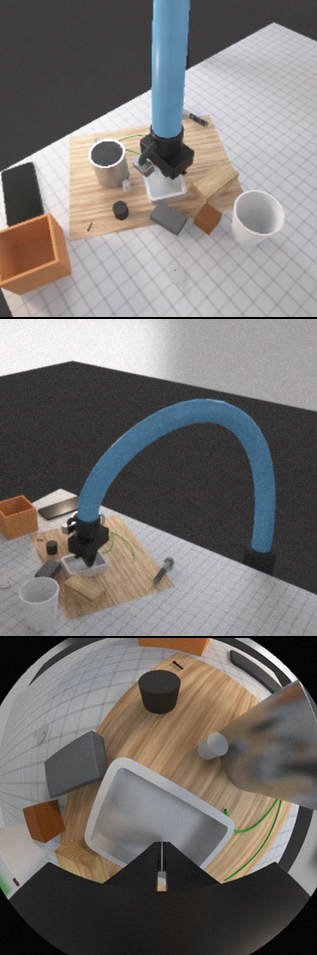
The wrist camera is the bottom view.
Ranking pixel x=207, y=800 and the cap near x=213, y=746 by distance from the camera, which comes out farther? Reply in plain English.
Answer: Ranking pixel x=207, y=800 and the cap near x=213, y=746 by depth, the farther comes out as pixel x=207, y=800.
I'd like to know the distance between the mug near x=261, y=752 and the block near x=76, y=765. No need to be exact. Reply in plain English.
Answer: The direct distance between the mug near x=261, y=752 and the block near x=76, y=765 works out to 0.12 m.
Find which of the block near x=76, y=765 and pixel x=142, y=830 lies farther from the camera. Reply in plain English.
Answer: Depth comparison of the block near x=76, y=765 and pixel x=142, y=830: the farther is pixel x=142, y=830.
Find the depth of the tray near x=152, y=817. No need to be exact. Reply in plain English.
Answer: In this image, the depth of the tray near x=152, y=817 is roughly 0.09 m.
Depth-wise, the mug near x=261, y=752 or pixel x=106, y=680: which comes first? Reply in plain English.
Answer: Of pixel x=106, y=680 and the mug near x=261, y=752, the one nearer the lens is the mug near x=261, y=752.
Distance of pixel x=116, y=808 from the lens? No need to be exact. Reply in plain English.
Answer: From the viewpoint of this photo, pixel x=116, y=808 is 0.09 m away.
Please report the distance between the lens and pixel x=195, y=847. No need to be exact. Reply in plain English.
Answer: The depth of pixel x=195, y=847 is 0.10 m.
depth from camera for pixel x=44, y=747
No need to be exact. Reply in plain English.
Answer: Seen from the camera, pixel x=44, y=747 lies at a depth of 0.09 m.
